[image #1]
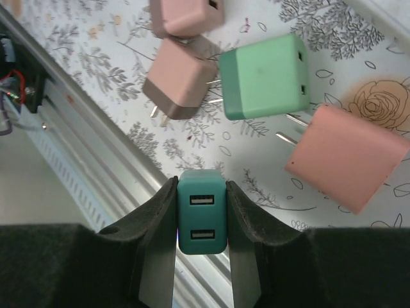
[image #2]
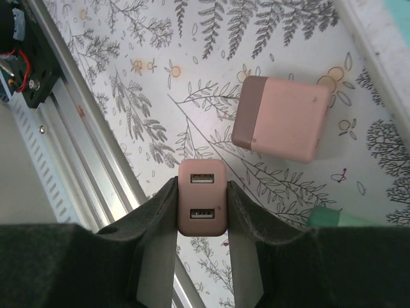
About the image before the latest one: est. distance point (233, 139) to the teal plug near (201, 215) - 0.071m
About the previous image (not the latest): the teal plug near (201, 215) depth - 0.128m
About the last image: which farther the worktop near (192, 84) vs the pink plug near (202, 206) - the worktop
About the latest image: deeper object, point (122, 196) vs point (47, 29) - point (47, 29)
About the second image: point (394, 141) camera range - 0.127m
